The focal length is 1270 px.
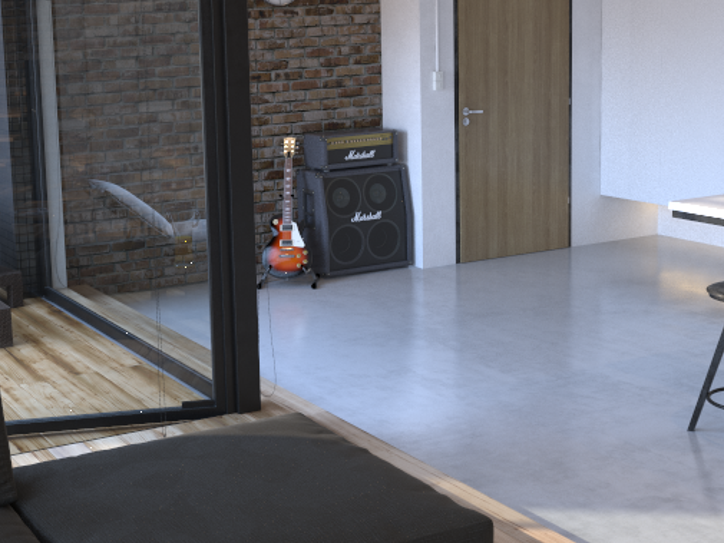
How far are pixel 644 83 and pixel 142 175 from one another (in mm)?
5003

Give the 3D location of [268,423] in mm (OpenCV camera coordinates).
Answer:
(-282, 455, 3844)

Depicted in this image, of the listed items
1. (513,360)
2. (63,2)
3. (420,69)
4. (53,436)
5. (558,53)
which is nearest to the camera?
(63,2)

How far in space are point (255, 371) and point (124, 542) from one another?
208 centimetres

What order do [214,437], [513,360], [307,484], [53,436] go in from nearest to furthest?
[307,484] < [214,437] < [53,436] < [513,360]

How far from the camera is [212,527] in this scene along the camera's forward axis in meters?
3.10

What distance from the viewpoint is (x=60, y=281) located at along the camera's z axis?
4850 millimetres

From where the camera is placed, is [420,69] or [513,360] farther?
[420,69]

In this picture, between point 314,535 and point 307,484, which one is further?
point 307,484

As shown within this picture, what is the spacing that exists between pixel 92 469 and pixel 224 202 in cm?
167

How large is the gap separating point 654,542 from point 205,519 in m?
1.88

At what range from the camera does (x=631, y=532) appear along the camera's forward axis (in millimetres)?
4507

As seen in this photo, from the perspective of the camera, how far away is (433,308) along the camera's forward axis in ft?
25.0

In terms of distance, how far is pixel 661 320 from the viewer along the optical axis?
7301 mm

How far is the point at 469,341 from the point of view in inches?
272

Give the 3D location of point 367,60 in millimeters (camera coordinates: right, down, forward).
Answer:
(39, -1452, 8747)

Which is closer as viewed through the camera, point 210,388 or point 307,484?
point 307,484

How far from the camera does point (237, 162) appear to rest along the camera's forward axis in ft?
16.1

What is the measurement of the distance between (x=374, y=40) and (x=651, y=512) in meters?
4.83

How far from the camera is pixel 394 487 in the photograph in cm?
335

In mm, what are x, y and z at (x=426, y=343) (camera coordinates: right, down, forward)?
(336, 377, 6872)

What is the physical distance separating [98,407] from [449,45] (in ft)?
14.4

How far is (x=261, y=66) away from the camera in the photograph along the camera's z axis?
8318 millimetres
